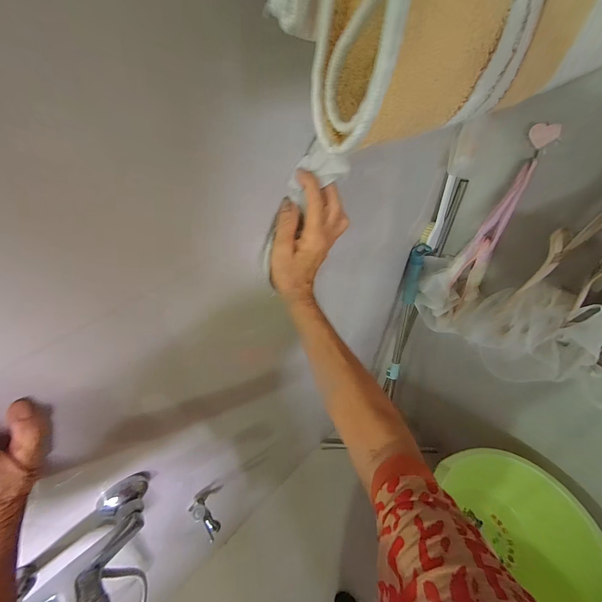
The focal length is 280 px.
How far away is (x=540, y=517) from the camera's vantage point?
0.77 metres

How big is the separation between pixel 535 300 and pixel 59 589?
2.583 ft

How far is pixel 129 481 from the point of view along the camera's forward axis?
1.330ft

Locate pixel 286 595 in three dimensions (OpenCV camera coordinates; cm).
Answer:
(-4.7, 94.2, 91.0)

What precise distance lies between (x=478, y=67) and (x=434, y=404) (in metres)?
1.05

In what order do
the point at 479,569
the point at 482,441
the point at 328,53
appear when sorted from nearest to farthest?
1. the point at 328,53
2. the point at 479,569
3. the point at 482,441

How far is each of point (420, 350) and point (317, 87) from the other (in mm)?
961

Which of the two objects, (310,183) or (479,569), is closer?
(479,569)

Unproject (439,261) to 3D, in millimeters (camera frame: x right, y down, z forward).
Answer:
(327, -92, 673)

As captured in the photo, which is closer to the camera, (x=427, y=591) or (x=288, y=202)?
(x=427, y=591)

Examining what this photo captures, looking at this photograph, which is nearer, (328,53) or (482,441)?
(328,53)

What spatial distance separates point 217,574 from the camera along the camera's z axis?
0.89 meters

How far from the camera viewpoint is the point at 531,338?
497 millimetres

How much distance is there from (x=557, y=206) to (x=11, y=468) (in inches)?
31.37

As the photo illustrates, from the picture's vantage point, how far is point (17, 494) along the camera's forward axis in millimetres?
246

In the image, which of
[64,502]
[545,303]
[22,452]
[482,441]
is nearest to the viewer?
[22,452]

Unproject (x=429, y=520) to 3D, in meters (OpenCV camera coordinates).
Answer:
(0.096, 0.165, 0.214)

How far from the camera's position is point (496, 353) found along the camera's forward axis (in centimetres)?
56.0

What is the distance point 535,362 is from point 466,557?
1.462 feet

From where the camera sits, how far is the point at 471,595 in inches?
6.70

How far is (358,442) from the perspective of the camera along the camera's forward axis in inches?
12.18

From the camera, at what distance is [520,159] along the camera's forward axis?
49.7 centimetres

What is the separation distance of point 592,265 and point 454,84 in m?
0.51
